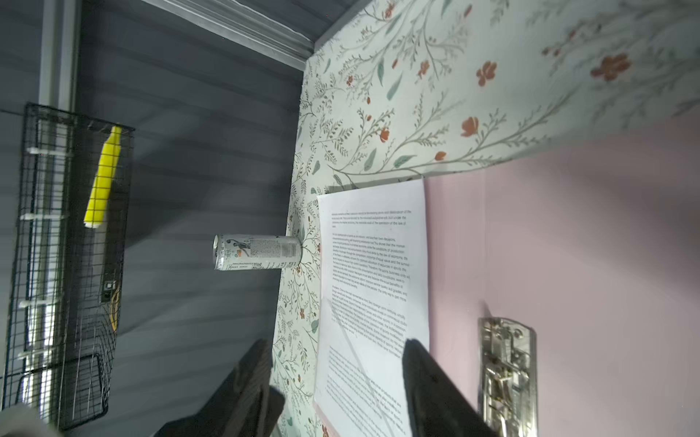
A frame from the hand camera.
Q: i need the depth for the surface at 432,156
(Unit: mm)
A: About 236 millimetres.
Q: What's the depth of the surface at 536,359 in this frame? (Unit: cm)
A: About 15.4 centimetres.
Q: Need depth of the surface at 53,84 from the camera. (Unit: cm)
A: About 35.4 centimetres.
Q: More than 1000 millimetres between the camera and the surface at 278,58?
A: No.
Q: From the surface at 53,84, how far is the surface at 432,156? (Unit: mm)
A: About 530 millimetres.
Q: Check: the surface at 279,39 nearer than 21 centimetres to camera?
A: No.
